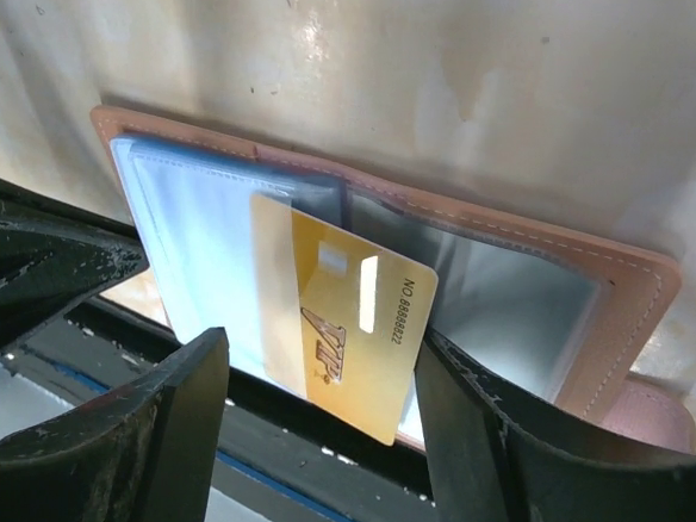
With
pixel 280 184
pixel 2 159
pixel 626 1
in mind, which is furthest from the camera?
pixel 2 159

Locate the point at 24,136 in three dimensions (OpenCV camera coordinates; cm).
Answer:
(-12.1, -4.7, 18.9)

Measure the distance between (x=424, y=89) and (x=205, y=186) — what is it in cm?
6.8

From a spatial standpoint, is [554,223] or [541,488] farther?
[554,223]

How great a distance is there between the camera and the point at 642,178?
0.323 feet

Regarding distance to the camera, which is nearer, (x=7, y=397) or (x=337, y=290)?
(x=337, y=290)

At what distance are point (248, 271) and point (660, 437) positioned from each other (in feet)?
0.401

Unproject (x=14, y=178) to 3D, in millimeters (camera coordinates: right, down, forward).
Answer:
(-141, -35, 213)

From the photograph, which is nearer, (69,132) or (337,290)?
(337,290)

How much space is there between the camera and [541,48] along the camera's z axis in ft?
0.304

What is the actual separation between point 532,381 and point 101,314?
0.733 feet

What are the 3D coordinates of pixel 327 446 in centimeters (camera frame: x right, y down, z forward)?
(-1.0, 8.4, 23.2)

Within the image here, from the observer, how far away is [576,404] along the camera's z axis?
0.470ft

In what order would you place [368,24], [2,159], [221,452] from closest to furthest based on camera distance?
[368,24] < [2,159] < [221,452]

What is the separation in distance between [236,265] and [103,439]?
0.297 ft

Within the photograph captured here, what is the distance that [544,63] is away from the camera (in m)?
0.094

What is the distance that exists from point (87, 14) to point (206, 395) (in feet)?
0.349

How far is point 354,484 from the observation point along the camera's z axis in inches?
9.38

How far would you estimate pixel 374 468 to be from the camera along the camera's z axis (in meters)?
0.225

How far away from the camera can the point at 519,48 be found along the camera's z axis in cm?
9.4

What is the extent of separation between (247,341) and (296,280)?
0.046m

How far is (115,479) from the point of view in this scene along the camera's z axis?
0.069m

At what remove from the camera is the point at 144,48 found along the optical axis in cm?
13.5
